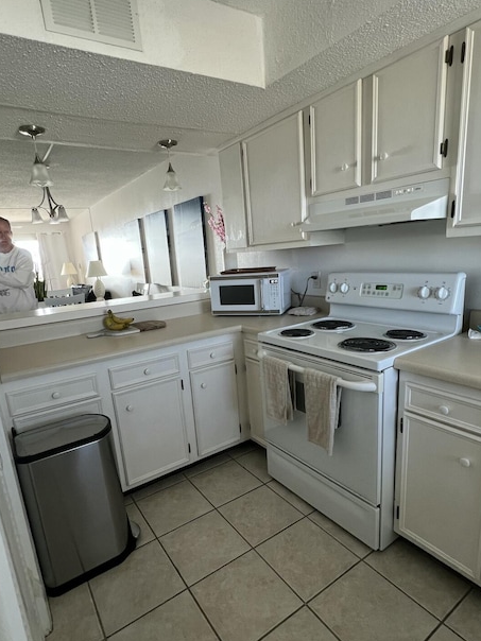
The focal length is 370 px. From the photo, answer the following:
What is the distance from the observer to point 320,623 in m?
1.35

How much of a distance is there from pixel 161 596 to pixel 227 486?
75 cm

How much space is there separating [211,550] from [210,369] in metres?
0.95

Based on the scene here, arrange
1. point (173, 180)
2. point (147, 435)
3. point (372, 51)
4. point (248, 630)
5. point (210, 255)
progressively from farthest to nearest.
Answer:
point (210, 255)
point (173, 180)
point (147, 435)
point (372, 51)
point (248, 630)

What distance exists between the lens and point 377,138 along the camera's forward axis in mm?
1742

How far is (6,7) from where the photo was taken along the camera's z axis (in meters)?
1.24

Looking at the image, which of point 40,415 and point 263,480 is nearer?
point 40,415

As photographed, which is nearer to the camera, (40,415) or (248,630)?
(248,630)

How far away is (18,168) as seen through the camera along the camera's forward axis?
4128 millimetres

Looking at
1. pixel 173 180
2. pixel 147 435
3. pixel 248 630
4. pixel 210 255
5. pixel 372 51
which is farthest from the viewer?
pixel 210 255

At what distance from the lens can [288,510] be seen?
1940mm

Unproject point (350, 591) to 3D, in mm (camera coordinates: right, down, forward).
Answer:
(443, 1097, 1468)

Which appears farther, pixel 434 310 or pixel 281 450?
pixel 281 450

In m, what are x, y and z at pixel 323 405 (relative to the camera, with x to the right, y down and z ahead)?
(0.37, 0.39, 1.65)

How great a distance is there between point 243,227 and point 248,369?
3.27ft

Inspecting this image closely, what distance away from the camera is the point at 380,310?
2049 millimetres

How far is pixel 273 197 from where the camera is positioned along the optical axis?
7.71 feet

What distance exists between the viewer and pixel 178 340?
6.82 feet

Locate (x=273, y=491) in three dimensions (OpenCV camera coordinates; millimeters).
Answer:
(186, 989, 2100)

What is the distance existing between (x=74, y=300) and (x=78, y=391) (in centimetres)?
313

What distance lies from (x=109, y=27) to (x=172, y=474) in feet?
7.40

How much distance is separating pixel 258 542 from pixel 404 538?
0.67 m

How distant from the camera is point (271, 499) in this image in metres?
2.04
